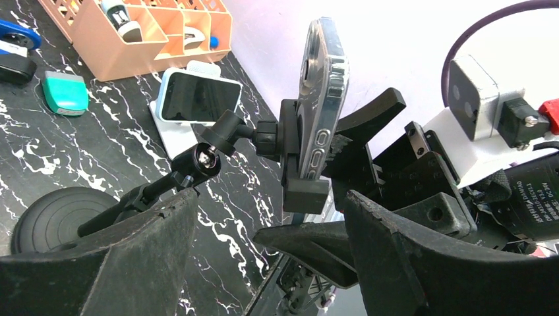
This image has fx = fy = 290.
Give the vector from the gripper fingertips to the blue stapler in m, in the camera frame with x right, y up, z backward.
(-0.305, 0.164, -0.192)

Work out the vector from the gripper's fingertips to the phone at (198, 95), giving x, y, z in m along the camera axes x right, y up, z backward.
(-0.110, 0.116, -0.275)

